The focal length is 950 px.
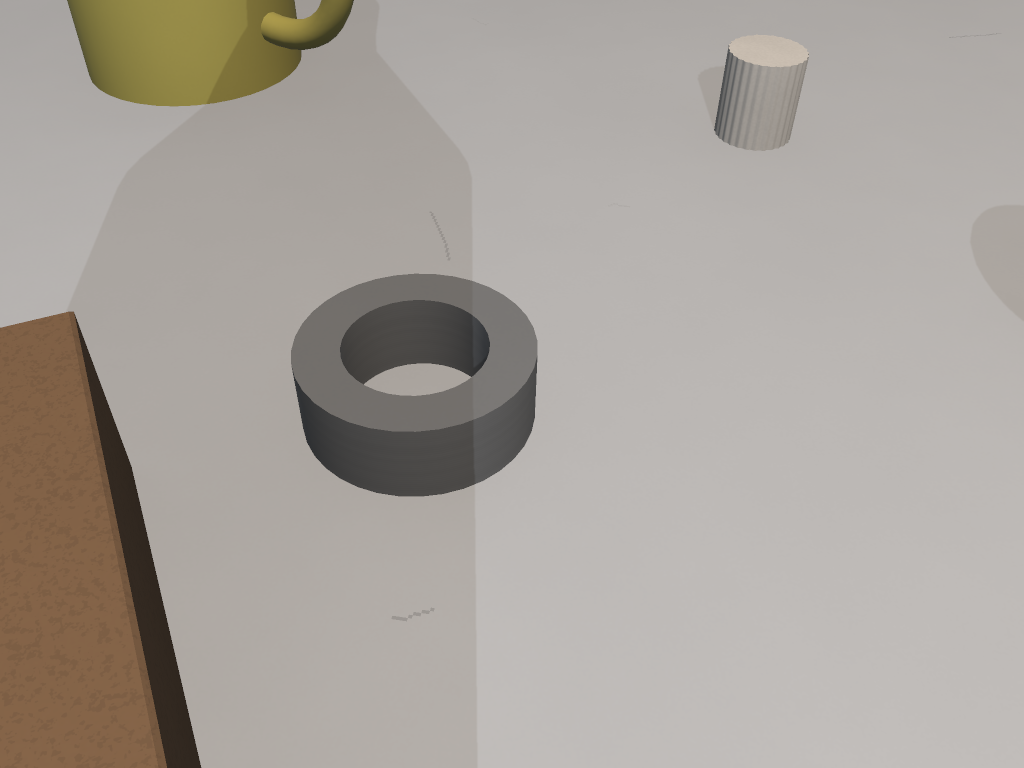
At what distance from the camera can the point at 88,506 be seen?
13.7 centimetres

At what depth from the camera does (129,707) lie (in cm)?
11.4

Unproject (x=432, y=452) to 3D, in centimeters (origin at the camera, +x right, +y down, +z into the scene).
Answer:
(-1.6, 1.4, 18.8)

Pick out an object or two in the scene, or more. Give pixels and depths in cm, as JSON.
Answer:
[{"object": "cap", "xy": [760, 92], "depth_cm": 29.5}]

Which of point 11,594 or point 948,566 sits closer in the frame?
point 11,594

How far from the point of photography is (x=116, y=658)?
0.119 m

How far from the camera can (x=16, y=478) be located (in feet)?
0.462

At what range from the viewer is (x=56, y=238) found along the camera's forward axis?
0.264 m

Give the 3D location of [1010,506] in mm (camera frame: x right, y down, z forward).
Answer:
(104, 25, 196)

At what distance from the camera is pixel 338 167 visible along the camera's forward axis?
29.6 cm

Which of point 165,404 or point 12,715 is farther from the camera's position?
point 165,404

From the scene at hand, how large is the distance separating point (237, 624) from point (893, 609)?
12.2 cm

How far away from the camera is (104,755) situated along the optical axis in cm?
10.9

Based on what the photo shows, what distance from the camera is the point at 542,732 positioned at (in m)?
0.158

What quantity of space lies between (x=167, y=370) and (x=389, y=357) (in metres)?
0.053

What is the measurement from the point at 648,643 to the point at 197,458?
0.102 m

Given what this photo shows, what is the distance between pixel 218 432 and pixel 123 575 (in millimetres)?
83

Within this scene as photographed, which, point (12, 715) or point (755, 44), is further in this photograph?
point (755, 44)
